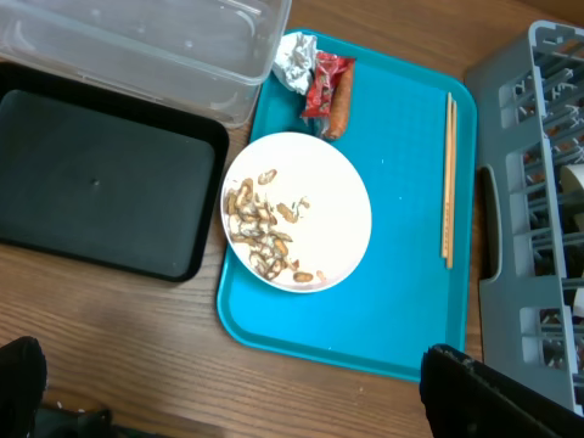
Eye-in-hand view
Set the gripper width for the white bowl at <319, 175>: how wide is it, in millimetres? It measures about 185 millimetres.
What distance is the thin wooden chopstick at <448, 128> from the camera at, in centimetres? I'd estimate 54.7 centimetres.
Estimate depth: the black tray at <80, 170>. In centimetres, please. It's roughly 44.1 centimetres from the lens.
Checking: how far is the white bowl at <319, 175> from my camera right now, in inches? It's 18.8 inches away.
